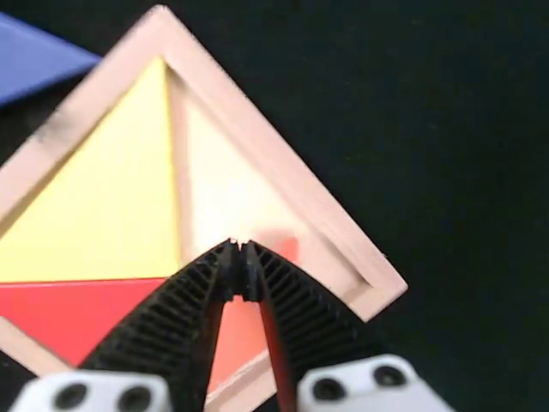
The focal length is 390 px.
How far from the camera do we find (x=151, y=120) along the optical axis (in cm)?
12.8

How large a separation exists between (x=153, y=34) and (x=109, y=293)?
90mm

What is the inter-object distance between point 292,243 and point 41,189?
88 mm

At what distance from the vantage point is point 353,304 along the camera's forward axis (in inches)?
6.01

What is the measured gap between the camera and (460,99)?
13.7 cm

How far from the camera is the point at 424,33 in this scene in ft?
0.427

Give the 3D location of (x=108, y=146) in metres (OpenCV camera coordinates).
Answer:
(-0.053, -0.018, 0.129)

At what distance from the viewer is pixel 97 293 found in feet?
0.462

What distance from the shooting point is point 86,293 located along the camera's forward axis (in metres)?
0.140

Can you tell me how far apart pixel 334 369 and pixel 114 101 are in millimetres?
102

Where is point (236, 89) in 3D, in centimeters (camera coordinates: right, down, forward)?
(-1.1, -3.6, 12.7)

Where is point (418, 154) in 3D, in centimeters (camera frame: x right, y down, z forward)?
(5.4, -1.7, 14.1)

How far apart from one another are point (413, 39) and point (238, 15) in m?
0.058

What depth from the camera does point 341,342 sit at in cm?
8.8

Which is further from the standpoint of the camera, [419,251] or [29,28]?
[419,251]

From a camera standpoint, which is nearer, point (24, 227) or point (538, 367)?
point (24, 227)

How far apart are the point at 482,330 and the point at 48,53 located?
19.2 centimetres

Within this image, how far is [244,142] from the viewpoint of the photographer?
132 millimetres

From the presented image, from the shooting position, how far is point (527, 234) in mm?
154

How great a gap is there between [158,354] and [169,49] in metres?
0.090
